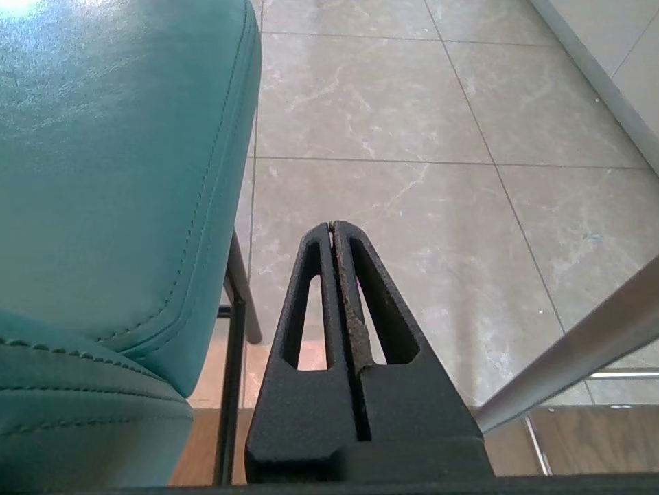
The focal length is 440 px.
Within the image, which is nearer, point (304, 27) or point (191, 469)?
point (191, 469)

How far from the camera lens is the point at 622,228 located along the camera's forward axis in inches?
42.51

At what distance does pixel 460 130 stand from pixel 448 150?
97mm

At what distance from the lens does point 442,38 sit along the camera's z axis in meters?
1.556

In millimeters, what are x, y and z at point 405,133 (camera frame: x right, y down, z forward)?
(205, -309, 1226)

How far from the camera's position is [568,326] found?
0.897 meters

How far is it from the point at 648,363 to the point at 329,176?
0.753 m

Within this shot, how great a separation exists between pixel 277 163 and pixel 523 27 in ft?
3.770

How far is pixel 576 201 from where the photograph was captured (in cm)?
112.5

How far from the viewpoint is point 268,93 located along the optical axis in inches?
50.17

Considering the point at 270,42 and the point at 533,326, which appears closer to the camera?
the point at 533,326

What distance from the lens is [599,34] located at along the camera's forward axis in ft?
4.361

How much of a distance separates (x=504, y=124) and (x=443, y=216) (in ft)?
1.420

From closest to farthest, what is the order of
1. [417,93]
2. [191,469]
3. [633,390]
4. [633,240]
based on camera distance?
[191,469] → [633,390] → [633,240] → [417,93]

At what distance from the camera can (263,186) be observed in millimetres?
1048

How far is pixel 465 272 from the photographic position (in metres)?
0.952

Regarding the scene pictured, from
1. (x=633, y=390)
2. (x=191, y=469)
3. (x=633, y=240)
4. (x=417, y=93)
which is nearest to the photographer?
(x=191, y=469)

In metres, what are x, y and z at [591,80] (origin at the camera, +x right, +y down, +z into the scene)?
(0.785, -0.503, 1.379)

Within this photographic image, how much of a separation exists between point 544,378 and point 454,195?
631 mm

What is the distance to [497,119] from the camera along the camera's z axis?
4.261 feet

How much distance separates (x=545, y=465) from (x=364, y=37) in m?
1.347

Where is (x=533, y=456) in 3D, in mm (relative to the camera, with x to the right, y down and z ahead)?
(332, 342, 740)

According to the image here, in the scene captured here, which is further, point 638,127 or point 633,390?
point 638,127
